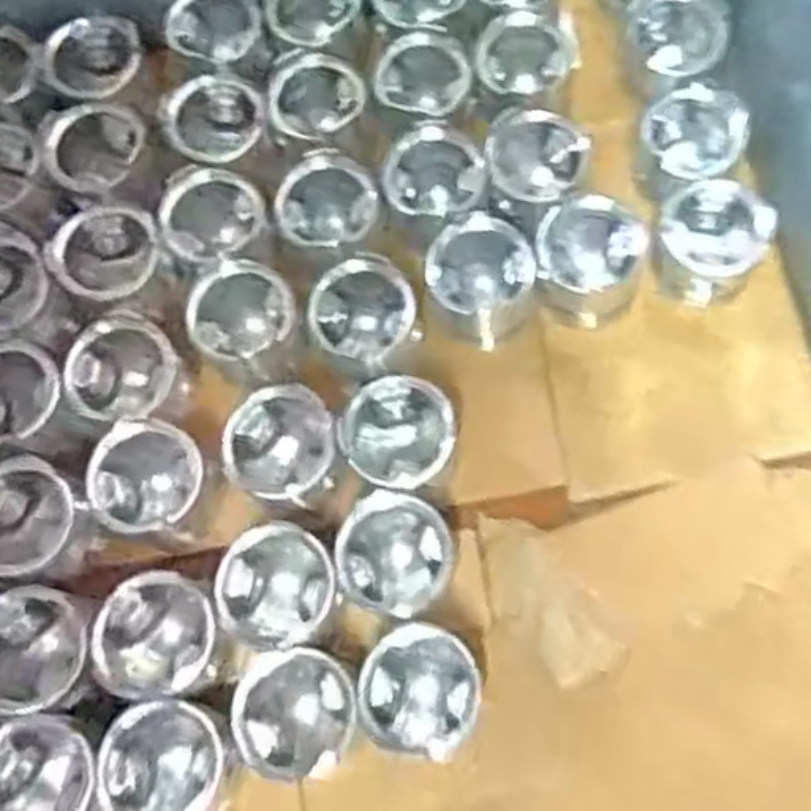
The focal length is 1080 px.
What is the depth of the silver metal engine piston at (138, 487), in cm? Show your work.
Opposite edges: (84, 477), (206, 477)
Real span ≈ 9.4 cm
Span in pixels = 206 − 84 = 122 px
Distance from the camera = focal length × real span ÷ span in pixels = 1080 × 9.4 ÷ 122 = 83.2 cm
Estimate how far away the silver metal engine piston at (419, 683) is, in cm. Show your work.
Opposite edges: (420, 622), (421, 759)
Real span ≈ 9.8 cm
Span in pixels = √((421 − 420)² + (759 − 622)²) = 137 px
Distance from the camera = focal length × real span ÷ span in pixels = 1080 × 9.8 ÷ 137 = 77.3 cm
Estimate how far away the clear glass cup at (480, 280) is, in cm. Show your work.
Opposite edges: (483, 212), (483, 350)
Real span ≈ 11.4 cm
Span in pixels = 350 − 212 = 138 px
Distance from the camera = focal length × real span ÷ span in pixels = 1080 × 11.4 ÷ 138 = 89.2 cm
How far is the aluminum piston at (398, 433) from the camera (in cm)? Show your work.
Opposite edges: (339, 431), (458, 431)
Real span ≈ 9.1 cm
Span in pixels = 458 − 339 = 119 px
Distance from the camera = focal length × real span ÷ span in pixels = 1080 × 9.1 ÷ 119 = 82.6 cm
